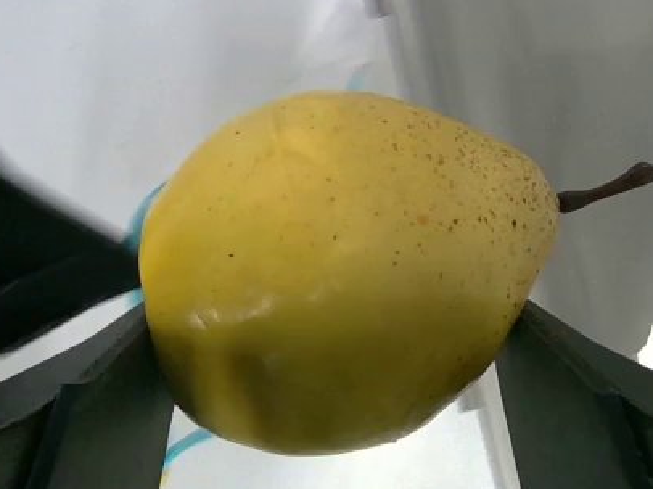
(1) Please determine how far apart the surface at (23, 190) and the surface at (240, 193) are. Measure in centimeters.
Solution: 14.0 centimeters
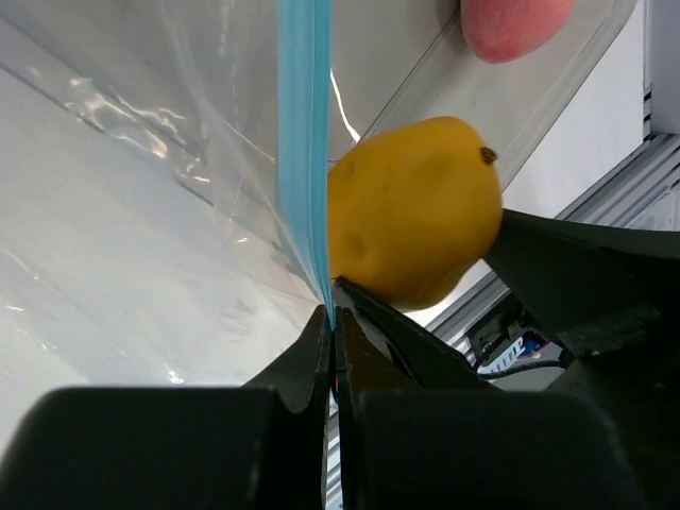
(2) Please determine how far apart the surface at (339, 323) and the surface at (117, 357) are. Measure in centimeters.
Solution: 24.8 centimeters
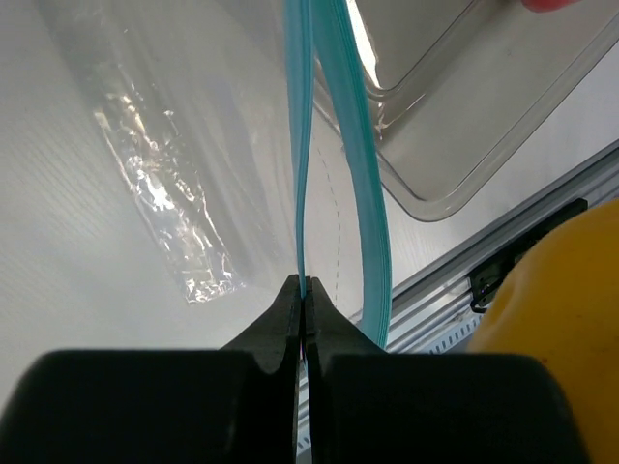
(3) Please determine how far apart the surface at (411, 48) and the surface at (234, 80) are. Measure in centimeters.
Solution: 15.6 centimeters
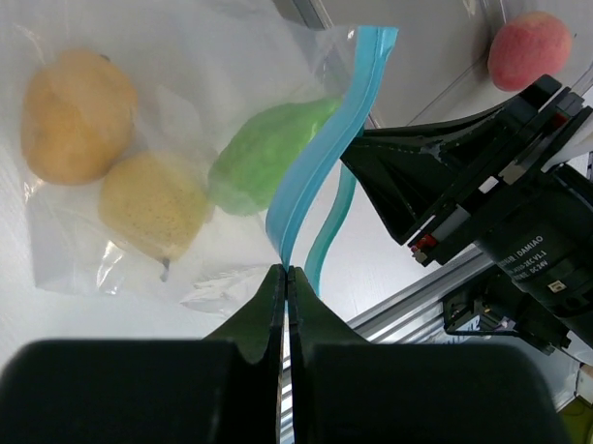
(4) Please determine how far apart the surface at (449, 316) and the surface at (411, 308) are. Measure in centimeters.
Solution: 7.9 centimeters
